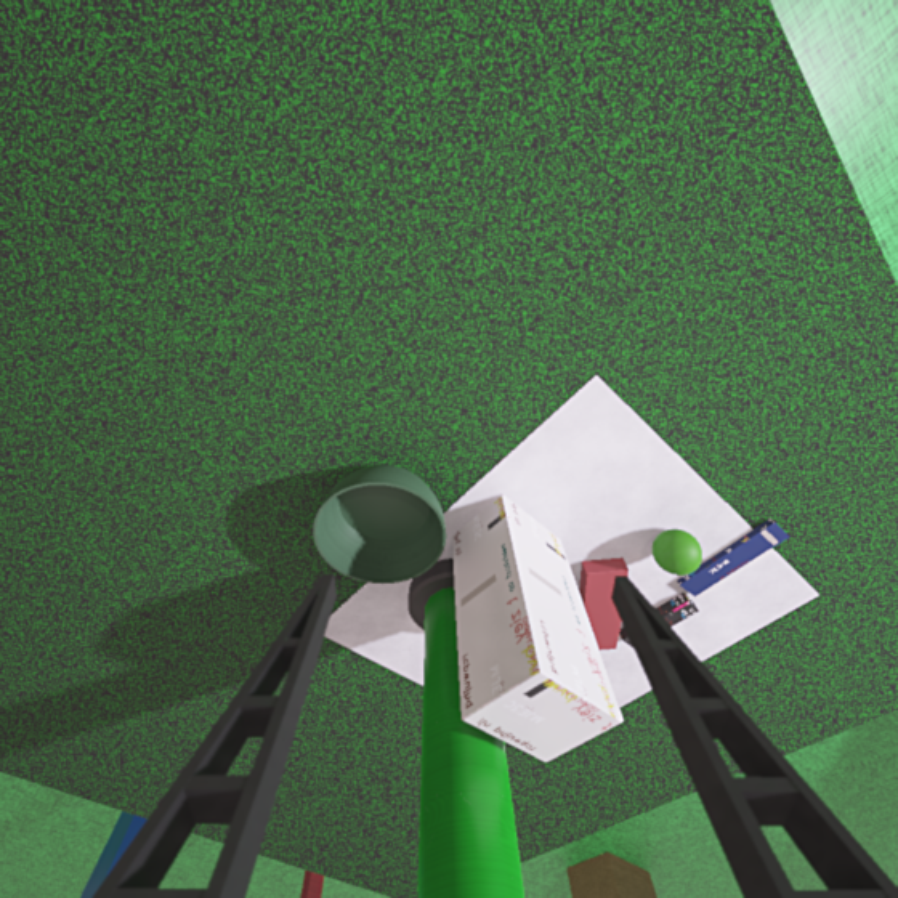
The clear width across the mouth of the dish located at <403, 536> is 0.097m.
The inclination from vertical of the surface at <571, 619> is 0°.
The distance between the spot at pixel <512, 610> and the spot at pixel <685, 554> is 0.179m.
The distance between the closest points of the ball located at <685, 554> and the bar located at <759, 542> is 0.036m.
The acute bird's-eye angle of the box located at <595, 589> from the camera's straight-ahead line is 2°.
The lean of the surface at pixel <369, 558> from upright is 15°.
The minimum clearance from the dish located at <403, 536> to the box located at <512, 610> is 0.017m.
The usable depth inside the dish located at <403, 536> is 0.040m.
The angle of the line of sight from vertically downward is 31°.
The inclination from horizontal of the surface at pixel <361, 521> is 1°.
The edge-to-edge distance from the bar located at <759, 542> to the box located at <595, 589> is 0.056m.
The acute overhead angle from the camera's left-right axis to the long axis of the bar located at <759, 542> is 49°.
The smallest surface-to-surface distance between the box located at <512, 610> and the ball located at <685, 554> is 0.077m.
